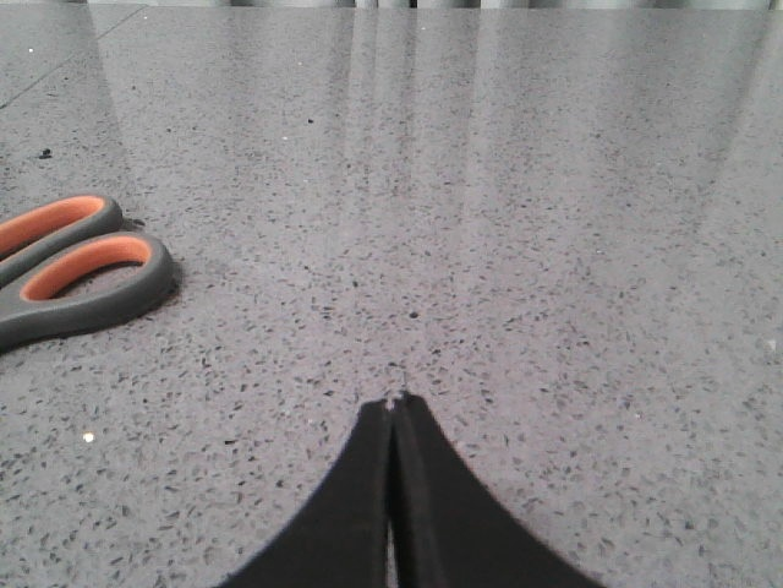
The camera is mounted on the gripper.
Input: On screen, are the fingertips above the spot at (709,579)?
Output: yes
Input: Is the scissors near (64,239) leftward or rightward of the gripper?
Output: left
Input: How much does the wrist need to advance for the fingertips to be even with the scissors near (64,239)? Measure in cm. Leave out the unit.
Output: 11.7
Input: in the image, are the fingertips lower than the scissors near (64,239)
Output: yes
